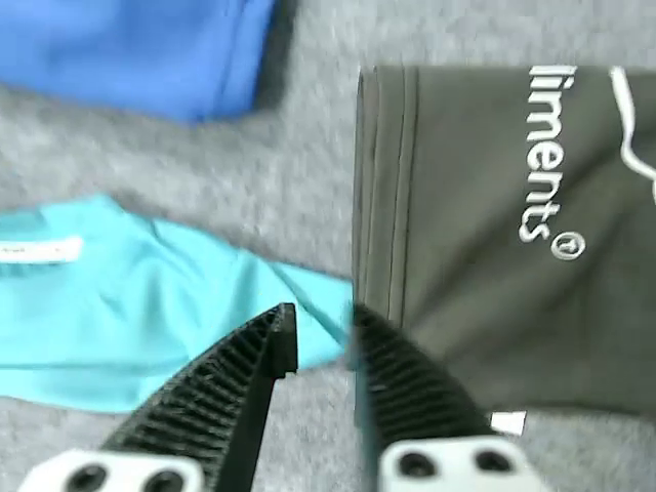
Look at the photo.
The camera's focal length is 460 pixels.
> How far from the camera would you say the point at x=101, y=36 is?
189 millimetres
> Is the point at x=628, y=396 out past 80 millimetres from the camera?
yes
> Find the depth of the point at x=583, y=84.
196 millimetres
